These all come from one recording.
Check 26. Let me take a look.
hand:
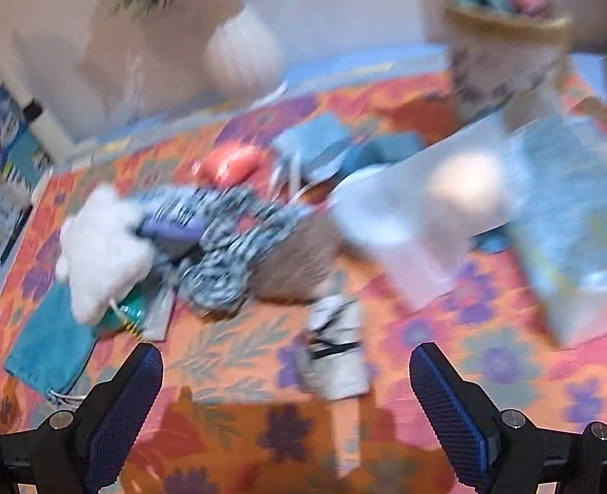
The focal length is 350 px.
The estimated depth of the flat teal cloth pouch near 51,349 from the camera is 22.0 cm.
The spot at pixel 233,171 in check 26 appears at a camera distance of 27.9 cm.
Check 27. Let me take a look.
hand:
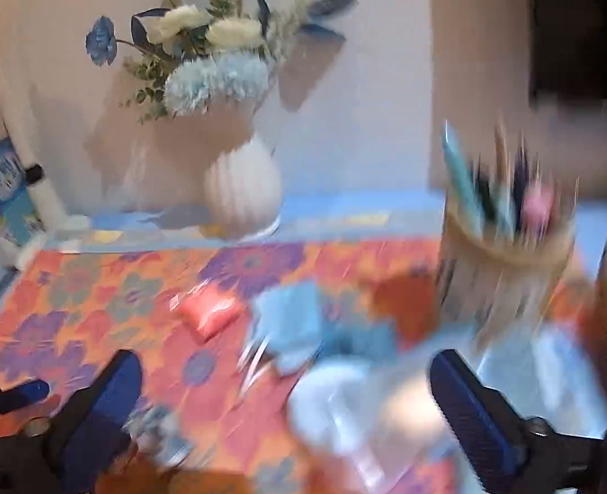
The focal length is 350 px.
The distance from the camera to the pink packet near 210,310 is 28.8 cm.
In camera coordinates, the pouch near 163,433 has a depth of 20.8 cm.
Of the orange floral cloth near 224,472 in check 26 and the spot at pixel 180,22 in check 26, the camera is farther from the spot at pixel 180,22 in check 26.
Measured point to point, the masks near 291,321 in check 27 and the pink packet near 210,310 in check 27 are 7.8 cm apart.
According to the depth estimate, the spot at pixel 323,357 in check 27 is 25.6 cm from the camera.
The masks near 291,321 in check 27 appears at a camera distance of 25.8 cm.
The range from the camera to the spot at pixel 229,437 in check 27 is 21.7 cm.
